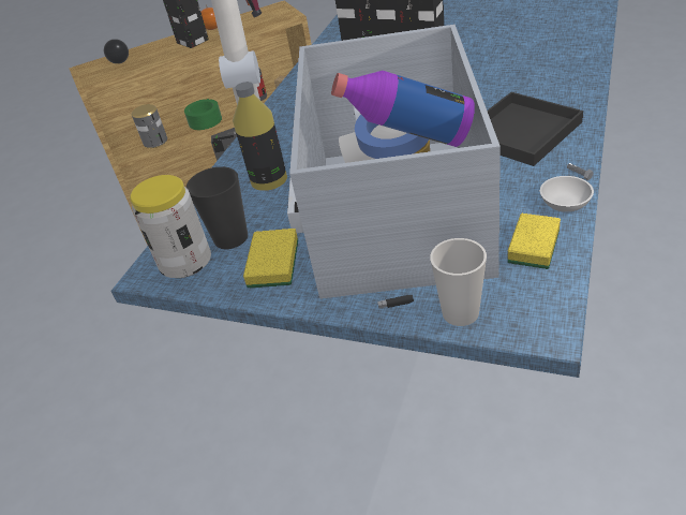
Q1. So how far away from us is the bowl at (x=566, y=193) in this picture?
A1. Maybe 105.6 cm.

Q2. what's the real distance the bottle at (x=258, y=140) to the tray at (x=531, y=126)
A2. Around 50.4 cm, point to point.

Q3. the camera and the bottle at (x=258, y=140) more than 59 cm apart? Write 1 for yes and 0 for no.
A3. 1

